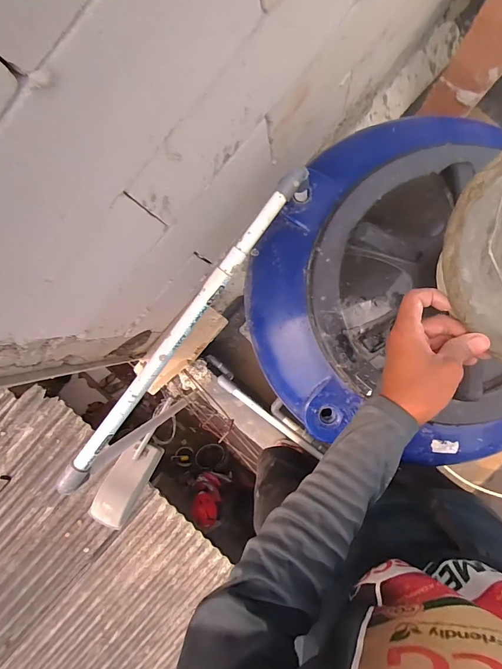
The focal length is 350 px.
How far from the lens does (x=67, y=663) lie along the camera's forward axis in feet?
6.828

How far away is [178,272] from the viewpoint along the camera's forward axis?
3.058 ft

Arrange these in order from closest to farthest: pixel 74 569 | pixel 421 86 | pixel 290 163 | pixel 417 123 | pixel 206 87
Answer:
pixel 206 87, pixel 417 123, pixel 290 163, pixel 421 86, pixel 74 569

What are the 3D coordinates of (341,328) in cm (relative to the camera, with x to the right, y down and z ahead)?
(14.5, -1.1, 56.5)

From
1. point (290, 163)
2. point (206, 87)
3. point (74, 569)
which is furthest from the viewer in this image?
point (74, 569)

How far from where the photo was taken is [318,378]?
25.00 inches

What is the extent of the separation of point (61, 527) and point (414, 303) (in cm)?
252.2

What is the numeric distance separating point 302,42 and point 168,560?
2.470m

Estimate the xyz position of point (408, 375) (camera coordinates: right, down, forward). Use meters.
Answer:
(0.154, 0.040, 0.343)

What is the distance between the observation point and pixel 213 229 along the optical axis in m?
0.898

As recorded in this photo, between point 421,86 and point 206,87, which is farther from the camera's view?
point 421,86

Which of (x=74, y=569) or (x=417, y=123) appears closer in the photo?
(x=417, y=123)

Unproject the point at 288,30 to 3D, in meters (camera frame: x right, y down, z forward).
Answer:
(0.059, -0.476, 0.543)

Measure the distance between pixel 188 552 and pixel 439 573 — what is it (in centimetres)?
216.9

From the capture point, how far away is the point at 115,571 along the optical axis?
2136 millimetres

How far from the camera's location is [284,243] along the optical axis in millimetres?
632

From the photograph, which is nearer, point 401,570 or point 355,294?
point 401,570

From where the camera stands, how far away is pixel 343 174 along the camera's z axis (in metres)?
0.612

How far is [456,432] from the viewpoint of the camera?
0.605 metres

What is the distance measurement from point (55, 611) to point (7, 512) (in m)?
0.643

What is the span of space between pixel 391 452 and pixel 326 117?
3.043ft

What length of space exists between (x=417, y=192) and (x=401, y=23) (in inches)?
26.05

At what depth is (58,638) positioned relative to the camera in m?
2.090
